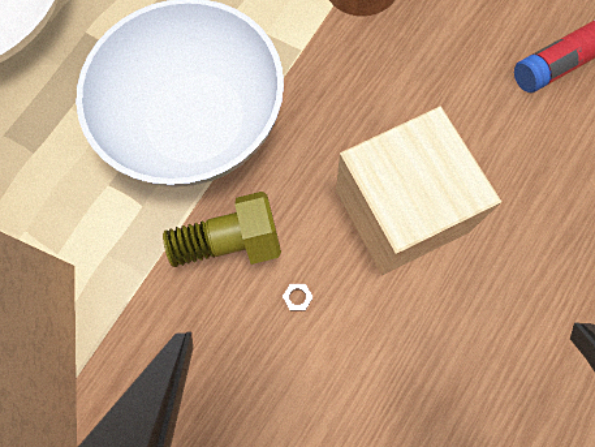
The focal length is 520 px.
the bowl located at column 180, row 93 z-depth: 11.7 inches
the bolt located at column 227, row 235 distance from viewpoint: 9.9 inches
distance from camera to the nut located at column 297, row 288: 10.4 inches
